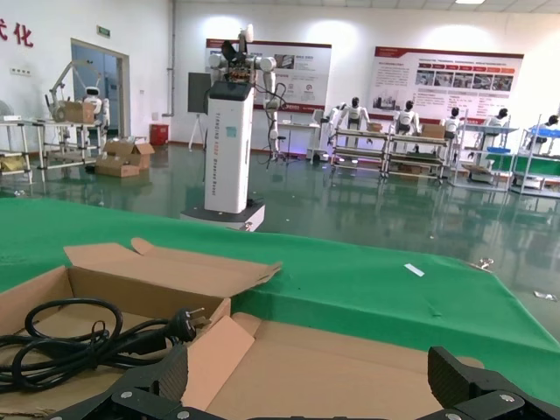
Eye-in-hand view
If I'm looking through this camera, how far away is point <103, 158>, in m?
=> 4.77 metres
Please tell me whether point <528, 234> or point <124, 334> is farther from the camera.
=> point <528, 234>
What distance separates point <247, 73> from the camera, in m?
=> 2.50 metres
Tell me how far into the scene point <348, 66> sits, measured from the camera. In m, please.
=> 6.07 metres
is point <137, 282> further away than 0.3 metres from cam
Return a boolean.
=> true
